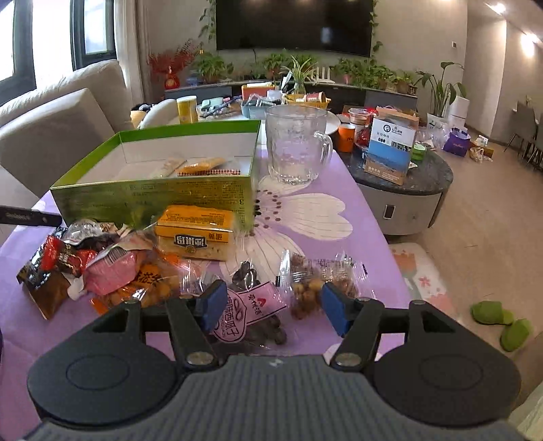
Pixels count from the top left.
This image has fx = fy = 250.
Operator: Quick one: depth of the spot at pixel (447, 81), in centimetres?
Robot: 213.5 centimetres
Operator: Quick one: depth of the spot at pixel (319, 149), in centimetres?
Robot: 31.7 centimetres
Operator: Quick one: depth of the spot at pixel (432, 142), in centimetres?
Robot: 200.3 centimetres
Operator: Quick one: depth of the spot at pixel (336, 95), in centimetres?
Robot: 220.6 centimetres
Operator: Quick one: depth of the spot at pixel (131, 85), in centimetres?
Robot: 177.9 centimetres
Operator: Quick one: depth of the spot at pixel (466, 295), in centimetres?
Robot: 75.9 centimetres
